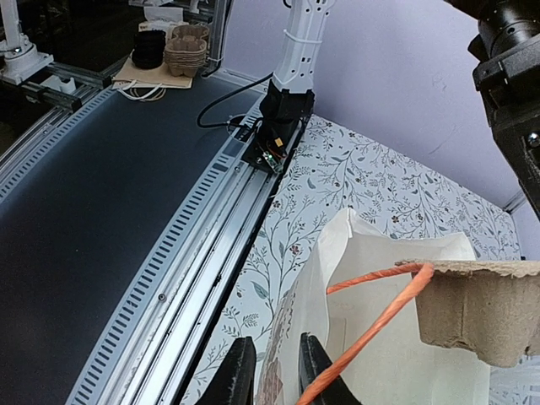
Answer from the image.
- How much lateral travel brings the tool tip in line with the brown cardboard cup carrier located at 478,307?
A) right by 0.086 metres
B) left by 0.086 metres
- A
